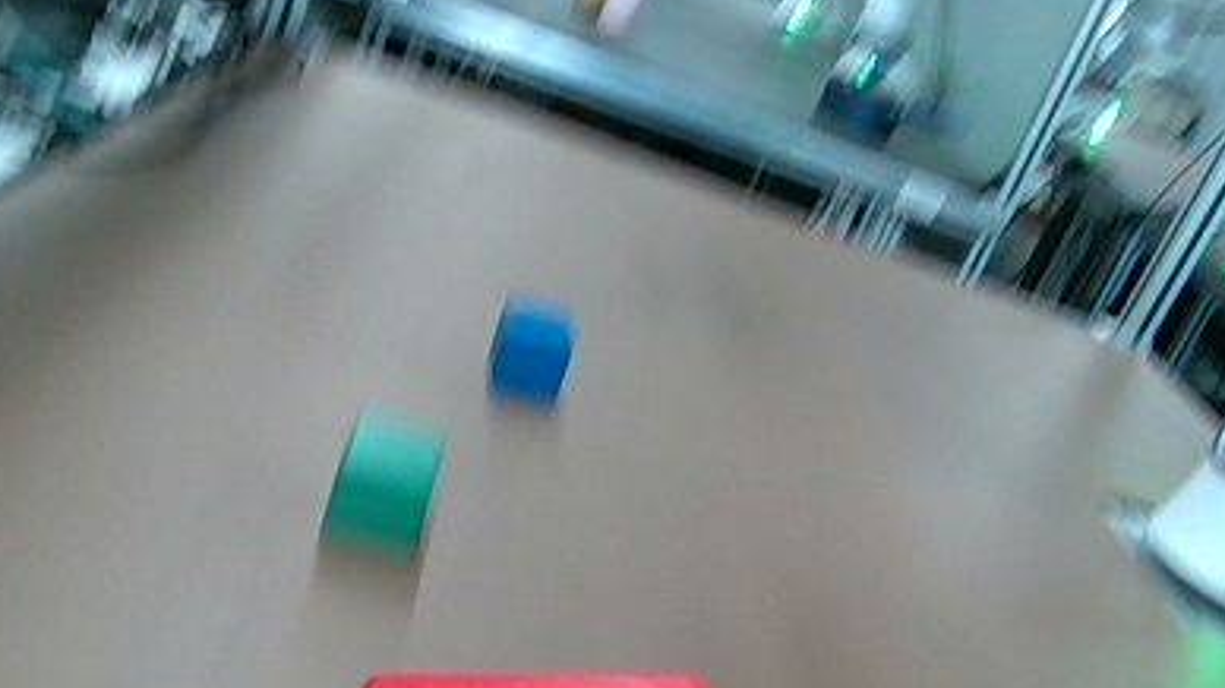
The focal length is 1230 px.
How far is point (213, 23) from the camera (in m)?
1.390
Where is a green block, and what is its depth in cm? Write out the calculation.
Location: (389, 462)
Edge pixels: (369, 542), (402, 420)
Apparent size = √((402 − 369)² + (542 − 420)²) = 126 px
Actual size ≈ 6.9 cm
Distance from the camera = focal length × actual size / apparent size = 1230 × 6.9 / 126 = 67.4 cm
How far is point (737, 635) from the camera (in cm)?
70.4
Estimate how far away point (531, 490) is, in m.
0.771
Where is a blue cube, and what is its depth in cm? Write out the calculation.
Location: (538, 332)
Edge pixels: (521, 395), (545, 300)
Apparent size = √((545 − 521)² + (395 − 300)²) = 98 px
Actual size ≈ 6.9 cm
Distance from the camera = focal length × actual size / apparent size = 1230 × 6.9 / 98 = 86.6 cm
